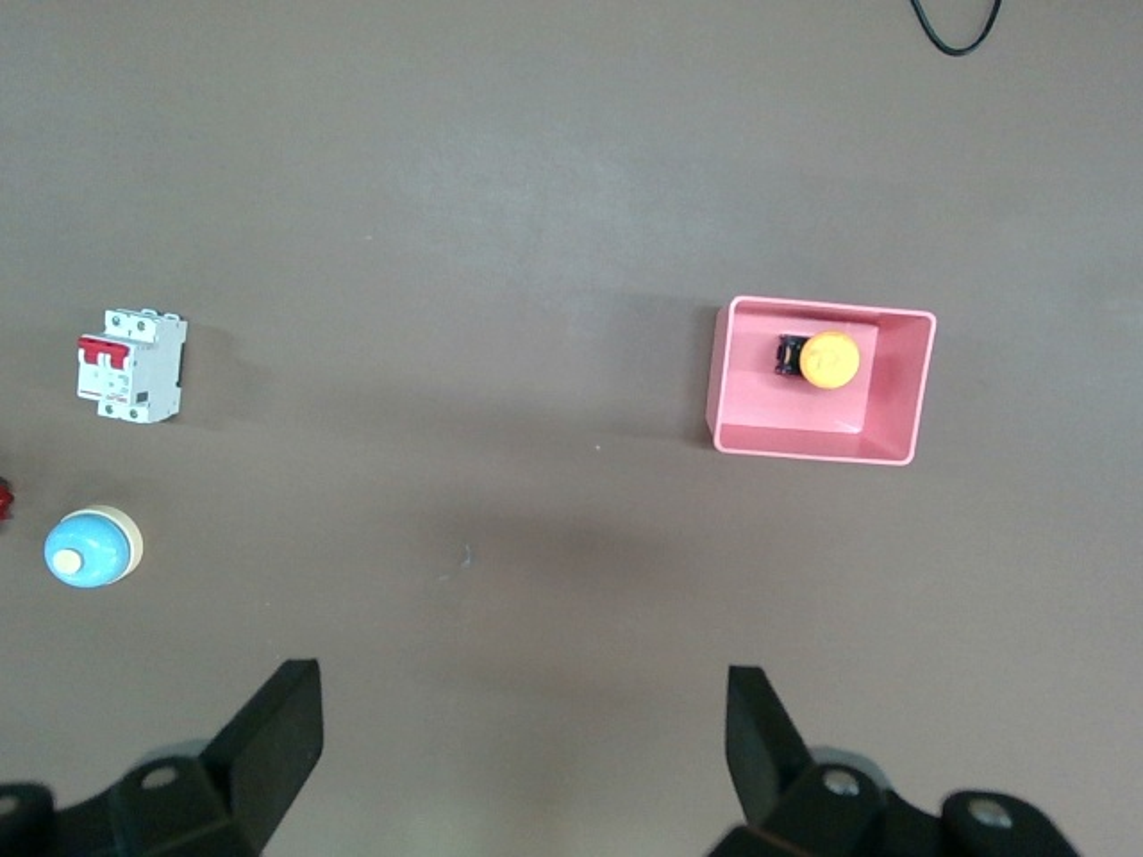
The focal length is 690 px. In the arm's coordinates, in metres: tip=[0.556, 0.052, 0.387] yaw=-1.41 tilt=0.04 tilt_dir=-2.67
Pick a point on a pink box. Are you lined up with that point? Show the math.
Pink box: at (813, 440)
Spot straight below the gripper: (551, 429)
Offset right in the image ≈ 0.201 m
Offset up in the image ≈ -0.006 m
Image right, in the arm's axes = (cos(yaw), sin(yaw)) = (cos(-1.41), sin(-1.41)) = (0.160, -0.987)
Image up, in the arm's axes = (-sin(yaw), cos(yaw)) = (0.987, 0.160)
Move = offset right * image right + offset up * image up = 0.201 * (0.160, -0.987) + (-0.006) * (0.987, 0.160) = (0.026, -0.199) m
Target = tip + move = (0.556, 0.052) + (0.026, -0.199) = (0.582, -0.147) m
Length of the move = sqrt(0.026^2 + (-0.199)^2) = 0.201 m
Lined up (within 0.02 m)? 0.201 >= 0.02, so no
